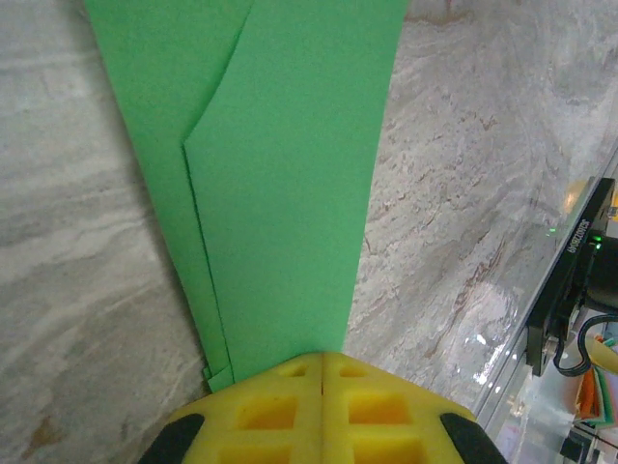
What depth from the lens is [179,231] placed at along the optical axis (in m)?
0.060

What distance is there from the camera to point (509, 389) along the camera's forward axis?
0.863ft

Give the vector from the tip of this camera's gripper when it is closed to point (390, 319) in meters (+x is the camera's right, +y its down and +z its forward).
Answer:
(0.023, -0.008, 0.025)

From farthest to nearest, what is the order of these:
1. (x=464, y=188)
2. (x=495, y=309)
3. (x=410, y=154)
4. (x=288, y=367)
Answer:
(x=495, y=309)
(x=464, y=188)
(x=410, y=154)
(x=288, y=367)

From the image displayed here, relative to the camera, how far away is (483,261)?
168mm

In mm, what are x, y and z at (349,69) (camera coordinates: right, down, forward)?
(7, -34, 77)

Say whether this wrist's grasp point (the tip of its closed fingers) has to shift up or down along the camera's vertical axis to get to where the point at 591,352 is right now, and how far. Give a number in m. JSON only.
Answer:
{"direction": "down", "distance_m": 0.159}

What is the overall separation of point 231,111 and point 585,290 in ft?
1.104

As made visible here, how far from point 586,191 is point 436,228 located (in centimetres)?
27.0

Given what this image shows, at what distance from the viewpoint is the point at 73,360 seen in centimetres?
5.4

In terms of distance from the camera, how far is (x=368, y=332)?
0.362 ft

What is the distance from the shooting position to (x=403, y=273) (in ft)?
0.385

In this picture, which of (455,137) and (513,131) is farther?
(513,131)

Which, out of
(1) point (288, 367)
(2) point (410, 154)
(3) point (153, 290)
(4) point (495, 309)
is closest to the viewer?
(3) point (153, 290)

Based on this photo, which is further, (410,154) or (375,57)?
(410,154)

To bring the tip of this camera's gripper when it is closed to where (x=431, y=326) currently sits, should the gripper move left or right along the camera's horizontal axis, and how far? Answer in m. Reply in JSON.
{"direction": "right", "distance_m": 0.043}

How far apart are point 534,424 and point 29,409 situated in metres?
0.450

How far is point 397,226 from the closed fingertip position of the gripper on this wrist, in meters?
0.046

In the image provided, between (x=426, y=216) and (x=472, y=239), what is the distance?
4.4cm

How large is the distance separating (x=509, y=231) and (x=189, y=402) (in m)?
0.169

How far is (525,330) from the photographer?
262 millimetres

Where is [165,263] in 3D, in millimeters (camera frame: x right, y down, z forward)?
(-24, 5, 61)

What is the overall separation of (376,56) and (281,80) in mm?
28

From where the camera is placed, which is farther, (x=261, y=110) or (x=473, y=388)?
(x=473, y=388)

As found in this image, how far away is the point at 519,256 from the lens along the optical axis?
0.208 m

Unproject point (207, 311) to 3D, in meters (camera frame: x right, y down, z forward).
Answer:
(-0.019, 0.014, 0.067)

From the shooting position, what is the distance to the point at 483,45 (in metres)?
0.124
